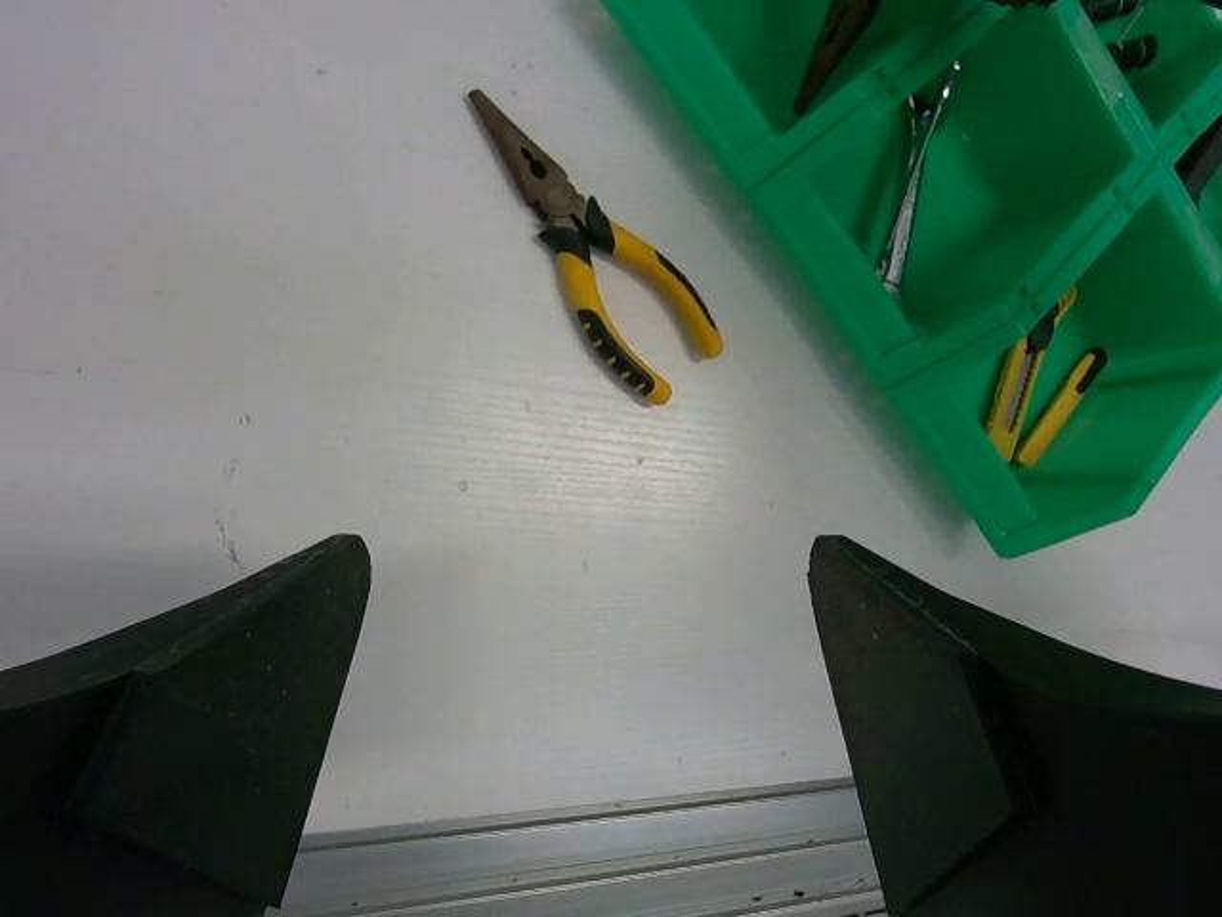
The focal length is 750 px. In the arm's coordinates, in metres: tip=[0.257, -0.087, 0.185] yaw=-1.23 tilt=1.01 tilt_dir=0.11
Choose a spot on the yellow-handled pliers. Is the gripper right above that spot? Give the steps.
Yellow-handled pliers: pixel (579, 283)
Going straight down, the gripper lands at: (456, 540)
Error right in the image ≈ 0.051 m
Error up in the image ≈ 0.116 m
Image right, in the arm's axes = (cos(yaw), sin(yaw)) = (cos(-1.23), sin(-1.23)) = (0.334, -0.942)
Image up, in the arm's axes = (-sin(yaw), cos(yaw)) = (0.942, 0.334)
Move = error right · image right + error up · image up = 0.051 · (0.334, -0.942) + 0.116 · (0.942, 0.334) = (0.126, -0.009) m
Target = tip + move = (0.257, -0.087) + (0.126, -0.009) = (0.383, -0.096) m
Length of the move = √(0.126² + (-0.009)²) = 0.126 m
Lined up (within 0.02 m)? 0.126 ≥ 0.02, so no
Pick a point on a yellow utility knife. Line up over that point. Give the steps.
Yellow utility knife: pixel (1016, 392)
Going straight down, the gripper lands at: (456, 540)
Error right in the image ≈ 0.319 m
Error up in the image ≈ 0.082 m
Image right, in the arm's axes = (cos(yaw), sin(yaw)) = (cos(-1.23), sin(-1.23)) = (0.334, -0.942)
Image up, in the arm's axes = (-sin(yaw), cos(yaw)) = (0.942, 0.334)
Move = error right · image right + error up · image up = 0.319 · (0.334, -0.942) + 0.082 · (0.942, 0.334) = (0.184, -0.273) m
Target = tip + move = (0.257, -0.087) + (0.184, -0.273) = (0.441, -0.360) m
Length of the move = √(0.184² + (-0.273)²) = 0.329 m
Lined up already (within 0.02 m)? 0.329 ≥ 0.02, so no
